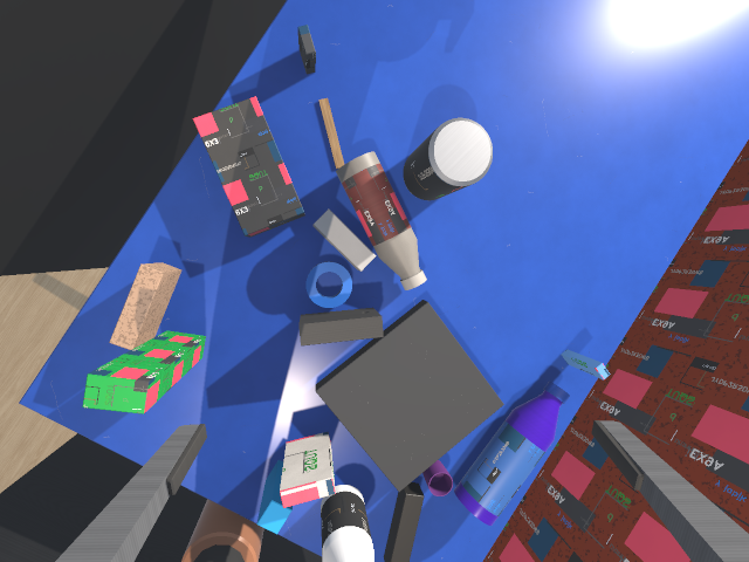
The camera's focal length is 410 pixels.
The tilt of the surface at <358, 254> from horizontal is 0°.
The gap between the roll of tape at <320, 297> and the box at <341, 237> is 1.0 cm.
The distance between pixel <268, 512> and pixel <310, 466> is 6.1 cm.
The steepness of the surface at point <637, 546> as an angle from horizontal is 90°.
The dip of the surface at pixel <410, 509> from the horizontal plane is 1°.
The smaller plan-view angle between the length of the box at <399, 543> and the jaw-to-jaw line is 77°.
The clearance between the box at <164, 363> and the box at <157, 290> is 1.0 cm.
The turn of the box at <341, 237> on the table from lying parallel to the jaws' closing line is 45°.
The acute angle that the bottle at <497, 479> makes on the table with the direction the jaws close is 52°.
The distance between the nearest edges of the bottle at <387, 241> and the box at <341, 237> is 0.5 cm.
